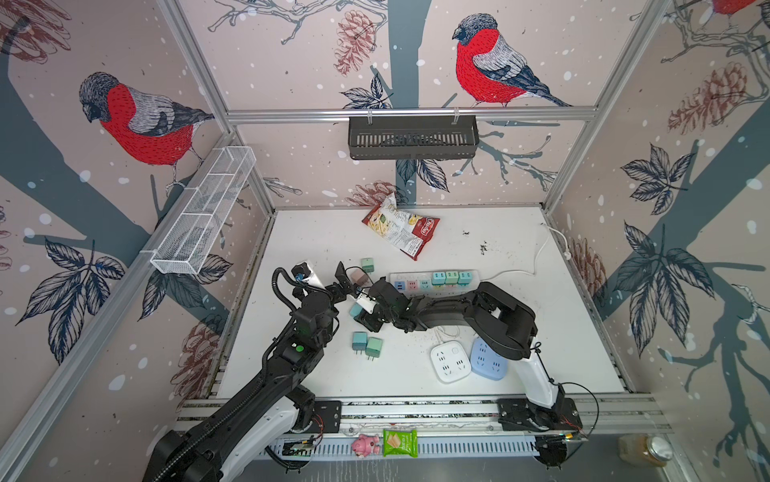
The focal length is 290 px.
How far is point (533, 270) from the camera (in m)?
1.03
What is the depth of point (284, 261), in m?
1.08
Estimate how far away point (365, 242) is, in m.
1.14
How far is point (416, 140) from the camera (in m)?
1.07
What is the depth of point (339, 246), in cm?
110.4
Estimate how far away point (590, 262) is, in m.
1.00
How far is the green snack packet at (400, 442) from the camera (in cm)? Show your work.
Edges: (381, 441), (418, 443)
Physical span ~ 9.1 cm
Span in the image = sqrt((418 - 381)**2 + (443 - 441)**2) = 37 px
Distance from the camera = focal length * physical span / span in the image = 290 * 9.1 / 37 = 71.3 cm
